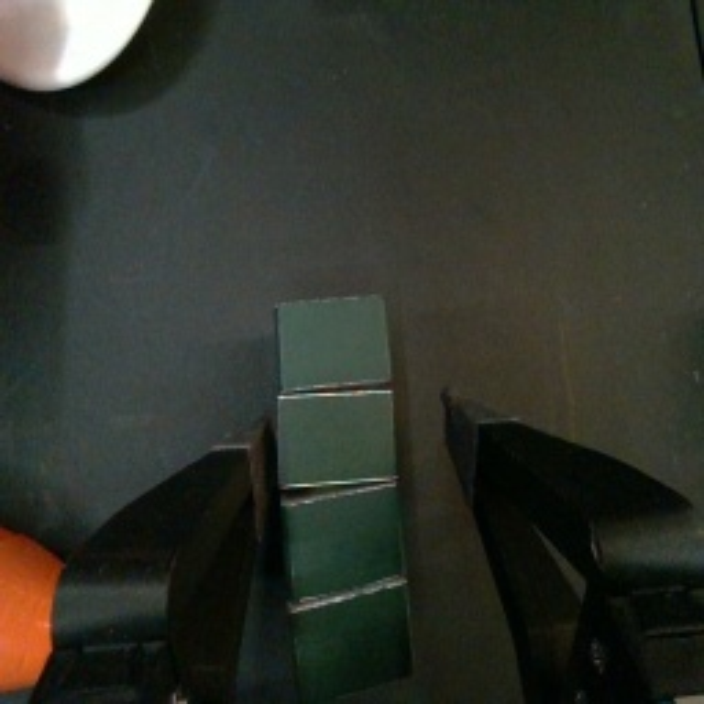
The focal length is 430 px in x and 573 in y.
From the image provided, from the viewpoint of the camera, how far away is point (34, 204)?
156mm

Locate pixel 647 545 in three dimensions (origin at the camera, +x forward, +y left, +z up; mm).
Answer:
(72, -50, -24)

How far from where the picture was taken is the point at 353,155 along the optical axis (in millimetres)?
175

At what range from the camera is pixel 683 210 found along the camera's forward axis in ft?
0.648

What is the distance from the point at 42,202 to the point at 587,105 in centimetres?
22.8

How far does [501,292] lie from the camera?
0.589 feet

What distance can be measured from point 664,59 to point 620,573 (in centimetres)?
21.4

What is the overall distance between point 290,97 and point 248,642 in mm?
157

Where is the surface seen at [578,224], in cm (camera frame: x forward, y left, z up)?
(18.8, -9.9, 4.3)

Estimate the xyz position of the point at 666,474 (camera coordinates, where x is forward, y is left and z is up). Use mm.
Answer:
(183, -134, -38)

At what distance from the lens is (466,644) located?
0.542 ft

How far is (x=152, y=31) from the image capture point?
0.552 ft

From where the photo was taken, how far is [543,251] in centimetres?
18.4

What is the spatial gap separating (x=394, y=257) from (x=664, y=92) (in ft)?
0.484

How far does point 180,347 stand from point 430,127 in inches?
4.78

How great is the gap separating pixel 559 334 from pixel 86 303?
0.186 metres

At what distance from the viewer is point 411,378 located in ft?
0.561

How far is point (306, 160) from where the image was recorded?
0.172m
